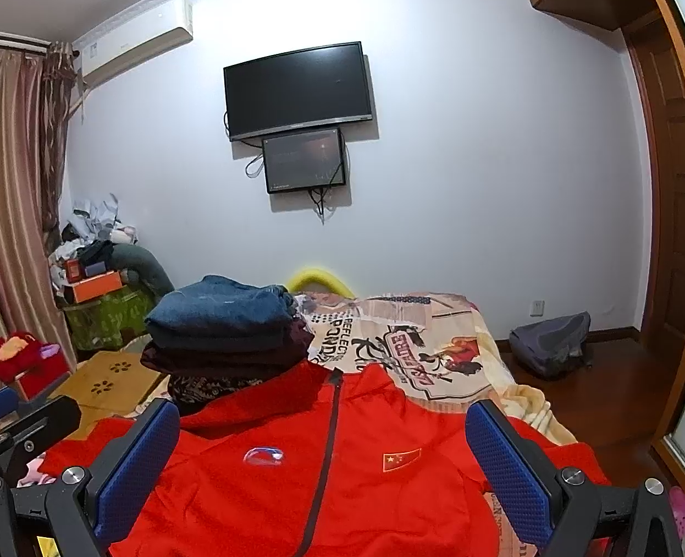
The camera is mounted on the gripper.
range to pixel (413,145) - 1.55 m
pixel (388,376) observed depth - 0.59 m
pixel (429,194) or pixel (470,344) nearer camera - pixel (470,344)
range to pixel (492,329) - 1.73 m
